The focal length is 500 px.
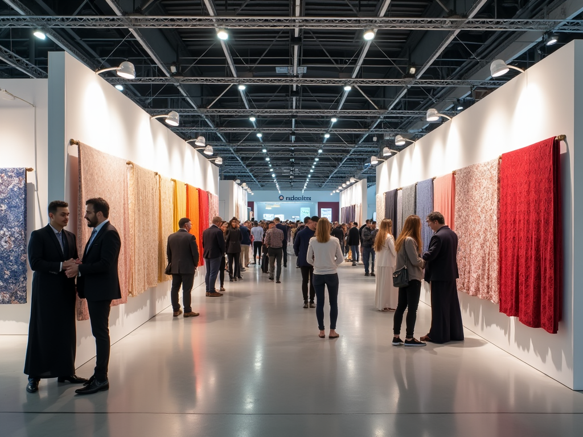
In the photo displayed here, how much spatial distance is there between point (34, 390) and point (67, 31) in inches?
325

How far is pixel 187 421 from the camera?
377 centimetres

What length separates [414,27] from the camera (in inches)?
327

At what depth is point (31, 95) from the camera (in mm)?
6836

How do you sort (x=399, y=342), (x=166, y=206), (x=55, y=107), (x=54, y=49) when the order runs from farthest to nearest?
(x=54, y=49), (x=166, y=206), (x=399, y=342), (x=55, y=107)

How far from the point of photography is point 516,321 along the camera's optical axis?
574 cm

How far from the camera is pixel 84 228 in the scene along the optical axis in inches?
204

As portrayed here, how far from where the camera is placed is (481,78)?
11.5m

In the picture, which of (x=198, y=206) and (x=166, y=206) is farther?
(x=198, y=206)

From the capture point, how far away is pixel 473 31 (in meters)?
10.6

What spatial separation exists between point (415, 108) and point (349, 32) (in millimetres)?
6134

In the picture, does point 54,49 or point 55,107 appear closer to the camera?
point 55,107

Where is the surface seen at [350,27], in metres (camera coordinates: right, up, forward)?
(1.00, 3.22, 8.35)

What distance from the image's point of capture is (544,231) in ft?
15.9

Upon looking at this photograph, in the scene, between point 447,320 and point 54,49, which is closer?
point 447,320

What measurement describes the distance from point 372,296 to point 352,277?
380 cm

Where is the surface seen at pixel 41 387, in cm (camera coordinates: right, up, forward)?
(-233, -157, 462)

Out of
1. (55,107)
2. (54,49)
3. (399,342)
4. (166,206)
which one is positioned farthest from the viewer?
(54,49)

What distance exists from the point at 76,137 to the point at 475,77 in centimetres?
955

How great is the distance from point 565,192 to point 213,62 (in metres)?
10.2

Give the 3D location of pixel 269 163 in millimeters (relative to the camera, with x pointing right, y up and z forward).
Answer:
(-1227, 3075, 27766)

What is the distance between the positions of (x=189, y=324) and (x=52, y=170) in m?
3.31

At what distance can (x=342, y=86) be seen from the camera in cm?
1372
